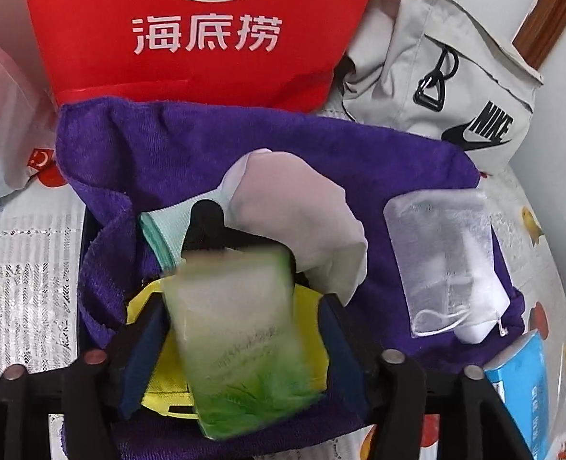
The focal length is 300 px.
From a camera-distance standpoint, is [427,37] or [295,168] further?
[427,37]

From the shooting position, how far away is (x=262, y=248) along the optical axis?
0.465ft

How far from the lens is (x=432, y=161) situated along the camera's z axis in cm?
26.7

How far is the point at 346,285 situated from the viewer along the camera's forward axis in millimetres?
153

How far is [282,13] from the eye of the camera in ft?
0.507

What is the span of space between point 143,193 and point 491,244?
10.33 inches

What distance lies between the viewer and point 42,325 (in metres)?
0.127

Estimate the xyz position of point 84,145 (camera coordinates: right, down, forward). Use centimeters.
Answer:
(-12.1, -5.3, 14.7)

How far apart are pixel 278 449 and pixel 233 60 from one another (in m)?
0.232

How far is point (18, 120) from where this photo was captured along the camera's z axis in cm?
13.3

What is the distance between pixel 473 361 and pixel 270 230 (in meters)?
0.175

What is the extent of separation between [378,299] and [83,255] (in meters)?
0.187

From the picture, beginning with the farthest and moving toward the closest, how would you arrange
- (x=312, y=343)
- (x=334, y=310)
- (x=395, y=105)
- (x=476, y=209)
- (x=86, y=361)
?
1. (x=395, y=105)
2. (x=476, y=209)
3. (x=312, y=343)
4. (x=334, y=310)
5. (x=86, y=361)

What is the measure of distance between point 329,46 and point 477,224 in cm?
17.8

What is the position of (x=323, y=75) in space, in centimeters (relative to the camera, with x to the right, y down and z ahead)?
(3.7, -12.6, 21.8)

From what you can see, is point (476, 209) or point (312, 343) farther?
point (476, 209)

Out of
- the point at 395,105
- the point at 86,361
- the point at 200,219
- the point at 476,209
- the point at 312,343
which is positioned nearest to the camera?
the point at 86,361

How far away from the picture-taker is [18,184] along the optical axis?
147 mm

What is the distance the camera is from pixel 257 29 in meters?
0.159

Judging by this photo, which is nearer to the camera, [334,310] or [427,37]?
[334,310]

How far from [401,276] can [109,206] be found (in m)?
0.201

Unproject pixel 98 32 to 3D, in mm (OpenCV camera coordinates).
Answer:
(-106, -120, 121)

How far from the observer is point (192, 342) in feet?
0.318
